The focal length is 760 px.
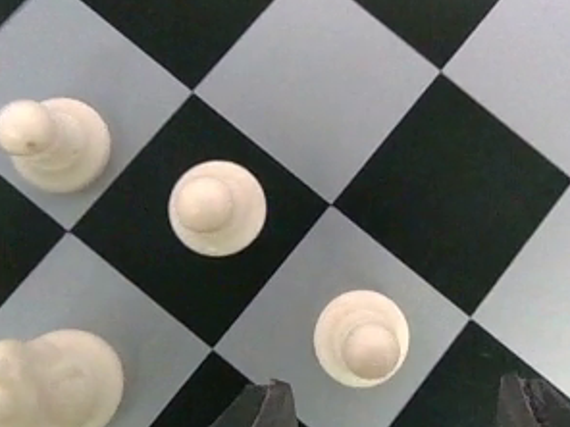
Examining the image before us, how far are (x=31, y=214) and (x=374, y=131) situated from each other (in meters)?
0.060

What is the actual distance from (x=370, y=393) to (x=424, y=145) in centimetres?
4.4

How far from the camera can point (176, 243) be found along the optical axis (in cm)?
13.4

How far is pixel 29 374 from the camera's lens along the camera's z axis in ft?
0.357

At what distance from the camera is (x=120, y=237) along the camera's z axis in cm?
13.4

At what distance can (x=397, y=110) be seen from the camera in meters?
0.134

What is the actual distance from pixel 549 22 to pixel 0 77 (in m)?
0.099

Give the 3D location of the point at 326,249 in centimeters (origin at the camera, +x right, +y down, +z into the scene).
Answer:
(0.7, 0.6, 13.3)

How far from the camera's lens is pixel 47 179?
0.130m

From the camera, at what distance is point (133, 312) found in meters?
0.133

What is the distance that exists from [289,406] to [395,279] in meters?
0.041

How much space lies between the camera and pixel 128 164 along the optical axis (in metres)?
0.135

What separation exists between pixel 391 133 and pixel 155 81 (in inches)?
1.68

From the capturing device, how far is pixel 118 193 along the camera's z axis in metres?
0.135

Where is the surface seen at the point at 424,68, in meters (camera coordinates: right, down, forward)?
(0.026, -0.027, 0.135)

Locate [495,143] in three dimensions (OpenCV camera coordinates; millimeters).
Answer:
(38, -13, 133)

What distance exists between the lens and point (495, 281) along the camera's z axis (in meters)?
0.132

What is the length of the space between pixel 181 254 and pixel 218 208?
0.022m
